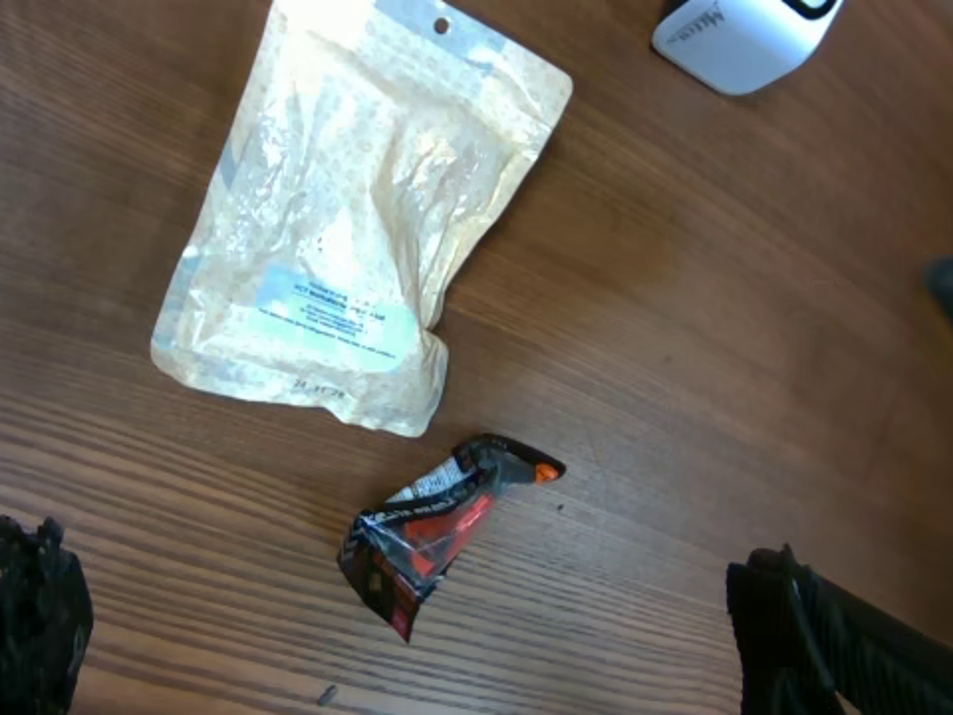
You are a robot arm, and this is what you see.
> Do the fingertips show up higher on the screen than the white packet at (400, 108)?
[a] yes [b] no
[b] no
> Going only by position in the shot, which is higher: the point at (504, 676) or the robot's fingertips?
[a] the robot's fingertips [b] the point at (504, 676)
[a] the robot's fingertips
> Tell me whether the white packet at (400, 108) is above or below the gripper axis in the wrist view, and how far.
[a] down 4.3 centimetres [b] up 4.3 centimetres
[b] up 4.3 centimetres
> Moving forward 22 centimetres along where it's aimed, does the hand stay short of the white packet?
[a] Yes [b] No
[a] Yes
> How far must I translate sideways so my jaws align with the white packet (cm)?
left 0.9 centimetres
